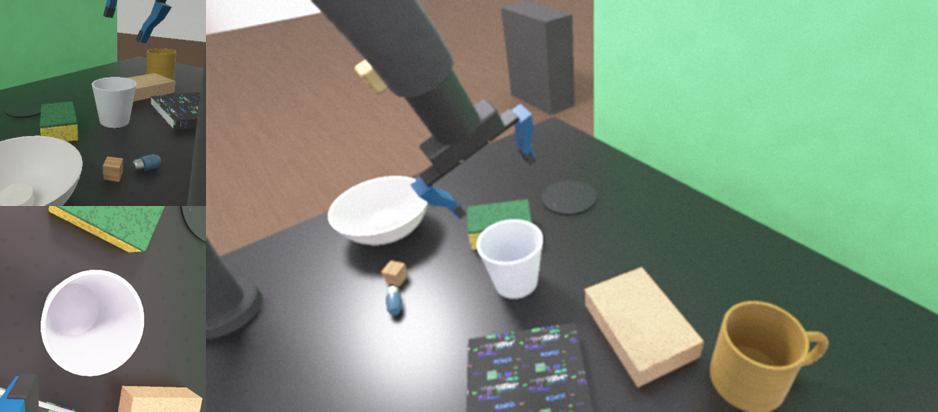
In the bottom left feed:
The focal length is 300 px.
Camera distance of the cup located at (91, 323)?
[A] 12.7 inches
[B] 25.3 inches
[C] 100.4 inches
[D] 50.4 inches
[A] 12.7 inches
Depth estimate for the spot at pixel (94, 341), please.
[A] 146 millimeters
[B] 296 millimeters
[B] 296 millimeters
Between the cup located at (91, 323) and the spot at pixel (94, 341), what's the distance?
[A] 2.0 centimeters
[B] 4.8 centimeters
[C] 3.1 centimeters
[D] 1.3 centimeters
[C] 3.1 centimeters
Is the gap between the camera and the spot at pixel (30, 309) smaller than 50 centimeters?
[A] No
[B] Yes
[B] Yes
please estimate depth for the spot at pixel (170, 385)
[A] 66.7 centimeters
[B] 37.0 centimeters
[B] 37.0 centimeters
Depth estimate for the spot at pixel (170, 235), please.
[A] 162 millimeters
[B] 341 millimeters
[B] 341 millimeters
